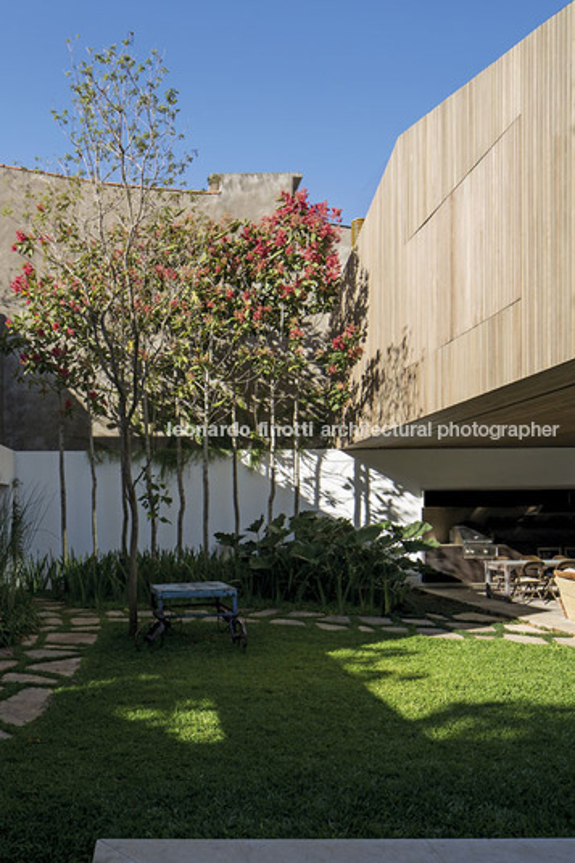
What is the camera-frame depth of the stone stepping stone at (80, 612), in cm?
928.9
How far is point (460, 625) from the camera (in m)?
8.711
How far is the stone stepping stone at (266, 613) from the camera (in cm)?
918.0
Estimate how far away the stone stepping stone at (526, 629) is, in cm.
852.0
